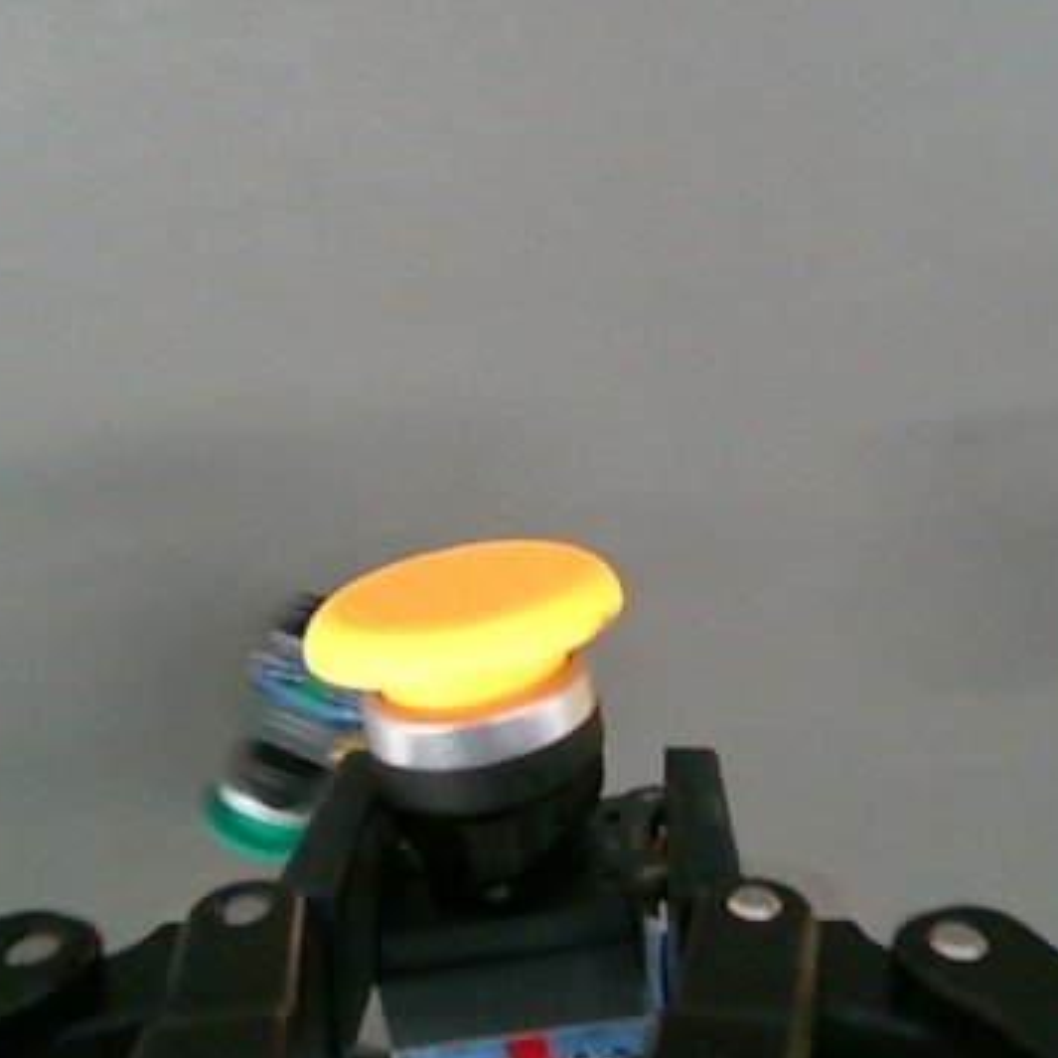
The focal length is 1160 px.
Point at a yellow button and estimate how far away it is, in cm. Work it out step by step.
Pixel: (442, 630)
Endpoints: (309, 658), (622, 595)
Size in the image = √((622 - 309)² + (658 - 595)²) = 319 px
Physical size ≈ 4.0 cm
Depth = focal length × physical size / size in the image = 1160 × 4.0 / 319 = 14.5 cm
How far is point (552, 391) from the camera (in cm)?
35.2
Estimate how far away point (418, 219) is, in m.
0.341
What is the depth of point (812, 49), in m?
0.320
